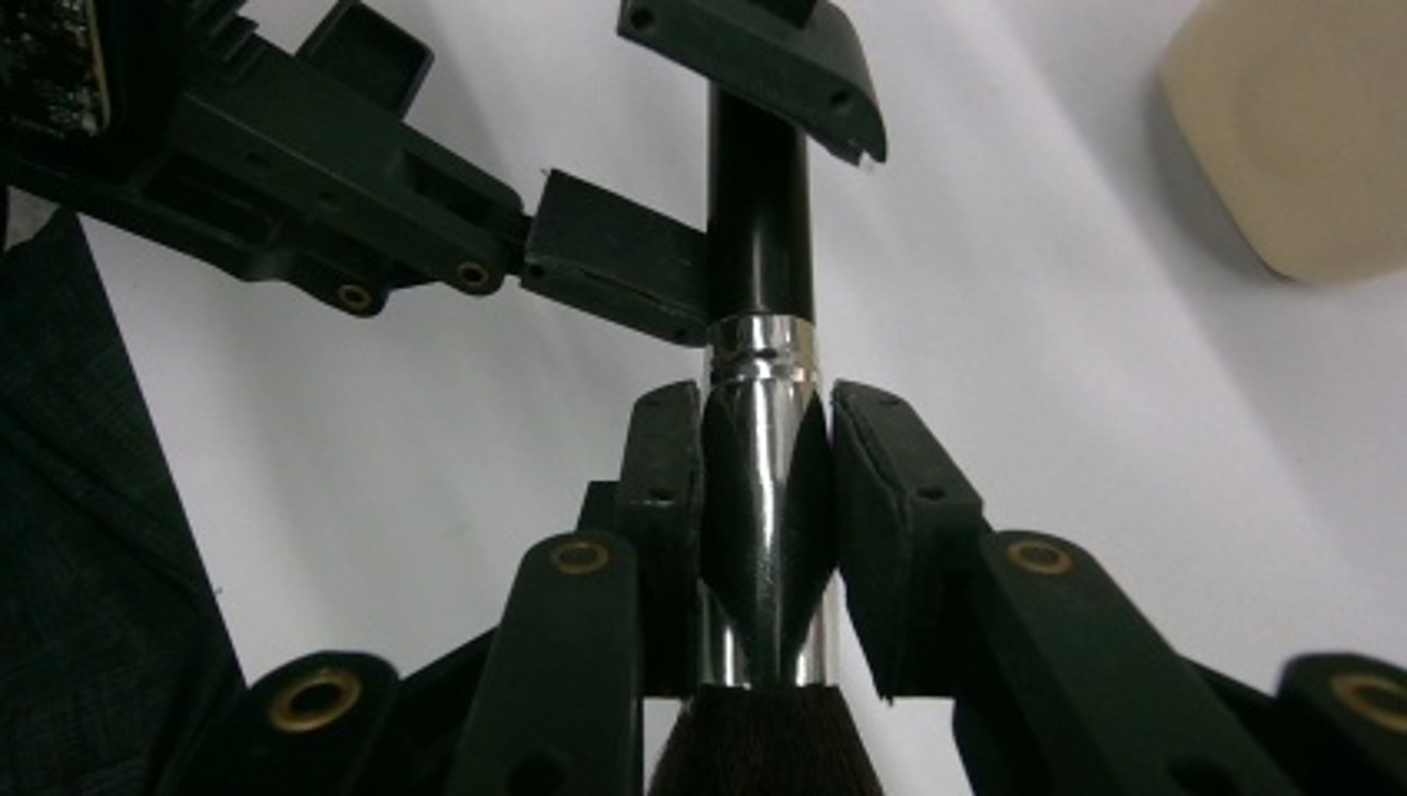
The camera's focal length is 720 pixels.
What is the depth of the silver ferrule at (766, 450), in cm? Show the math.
True span ≈ 4.2 cm
Endpoints: (766, 316), (766, 684)
Span in pixels = 684 − 316 = 368 px
Distance from the camera = focal length × true span ÷ span in pixels = 720 × 4.2 ÷ 368 = 8.2 cm
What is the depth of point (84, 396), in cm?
30.9
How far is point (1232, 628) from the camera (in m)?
0.183
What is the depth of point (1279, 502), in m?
0.186
